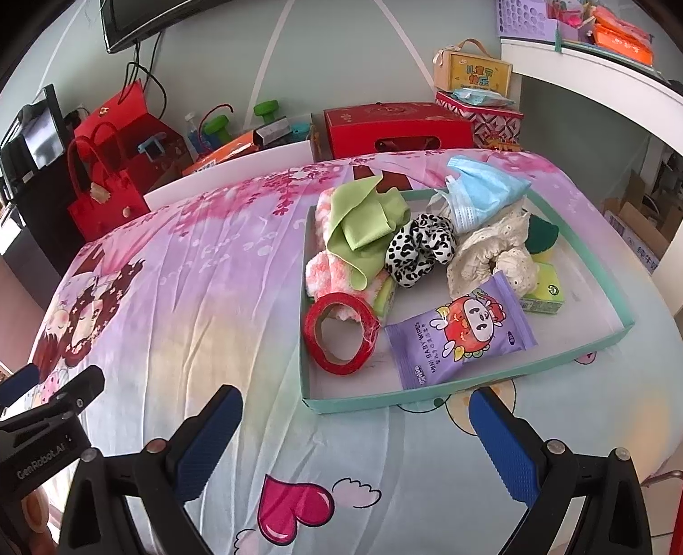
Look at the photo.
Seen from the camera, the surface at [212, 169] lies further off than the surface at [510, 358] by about 33 centimeters.
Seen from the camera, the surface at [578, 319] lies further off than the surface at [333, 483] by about 4 centimeters.
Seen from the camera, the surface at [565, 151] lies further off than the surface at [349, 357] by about 59 centimeters.
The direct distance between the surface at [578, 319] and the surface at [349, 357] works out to 22 centimeters.
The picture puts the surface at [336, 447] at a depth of 16 centimeters.
